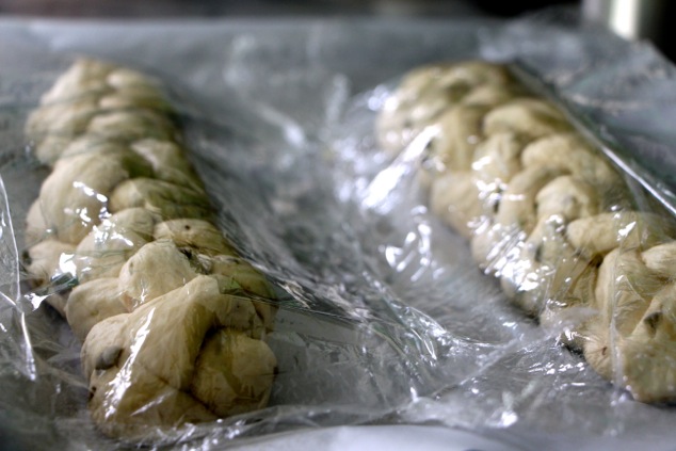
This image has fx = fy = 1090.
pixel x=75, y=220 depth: 615mm.
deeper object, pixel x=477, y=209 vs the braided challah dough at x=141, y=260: Pixel x=477, y=209.
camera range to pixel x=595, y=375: 568mm.
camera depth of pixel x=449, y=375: 571mm.
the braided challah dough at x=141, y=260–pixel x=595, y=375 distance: 244mm.
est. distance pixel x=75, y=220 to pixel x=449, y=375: 227mm.
